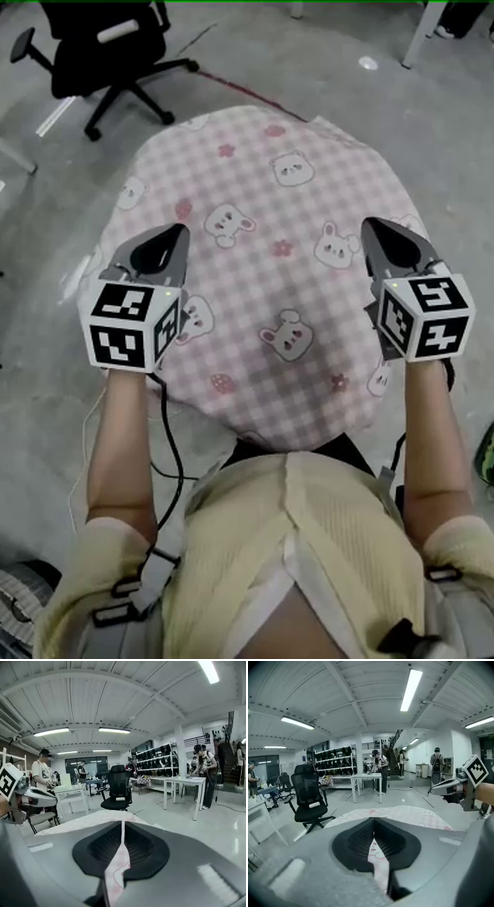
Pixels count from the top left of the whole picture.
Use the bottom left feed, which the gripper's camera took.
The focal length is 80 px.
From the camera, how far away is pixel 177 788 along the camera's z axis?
2871 mm

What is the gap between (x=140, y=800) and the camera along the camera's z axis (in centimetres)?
251.3

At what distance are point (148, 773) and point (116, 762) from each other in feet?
8.92

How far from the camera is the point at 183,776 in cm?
238.6

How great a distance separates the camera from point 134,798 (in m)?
2.74

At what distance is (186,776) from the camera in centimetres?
138.2

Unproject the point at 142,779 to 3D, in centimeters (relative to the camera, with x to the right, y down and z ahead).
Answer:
(75.7, -16.4, 304.0)

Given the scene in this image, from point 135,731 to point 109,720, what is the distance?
4.420 ft

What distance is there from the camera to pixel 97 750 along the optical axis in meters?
4.55

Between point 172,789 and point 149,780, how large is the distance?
987mm

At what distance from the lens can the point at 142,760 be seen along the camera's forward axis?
11.562ft

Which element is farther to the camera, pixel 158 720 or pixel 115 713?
pixel 158 720

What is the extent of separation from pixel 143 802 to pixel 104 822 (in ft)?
6.84

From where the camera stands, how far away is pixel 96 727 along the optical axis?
2397 mm

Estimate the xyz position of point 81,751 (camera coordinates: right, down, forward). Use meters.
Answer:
(-2.676, -2.139, 4.506)

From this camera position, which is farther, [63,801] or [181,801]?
[181,801]

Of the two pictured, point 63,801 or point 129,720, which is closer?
point 63,801
